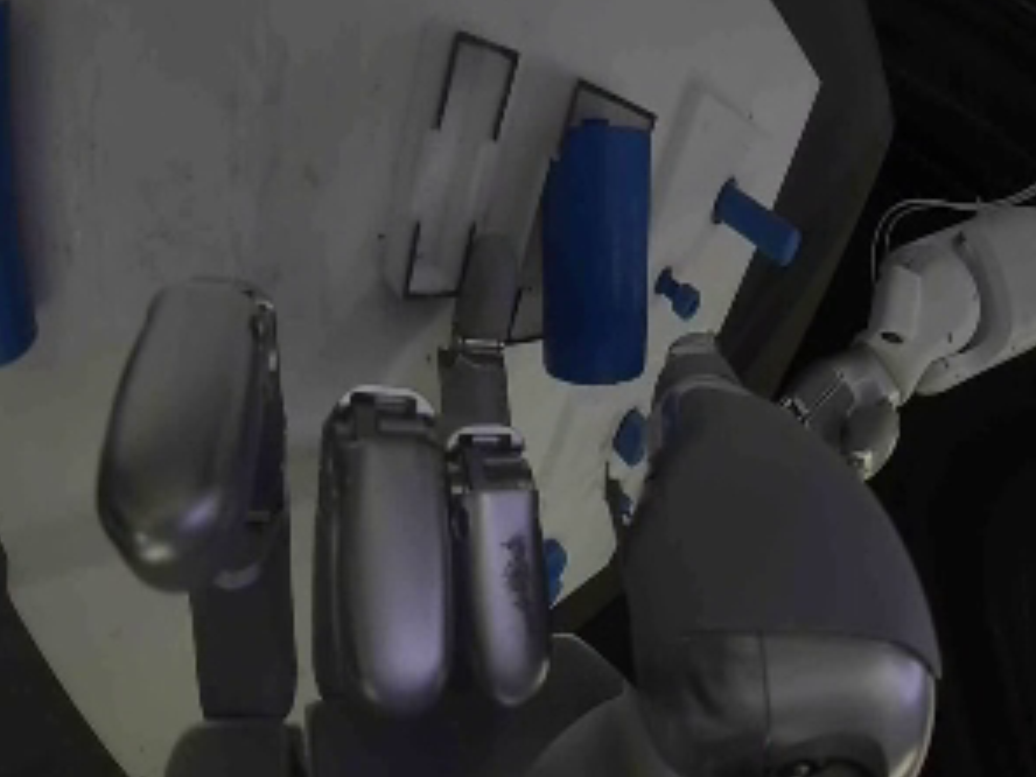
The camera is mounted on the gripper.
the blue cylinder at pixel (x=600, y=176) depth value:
0.123 m
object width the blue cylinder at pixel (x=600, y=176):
0.029 m
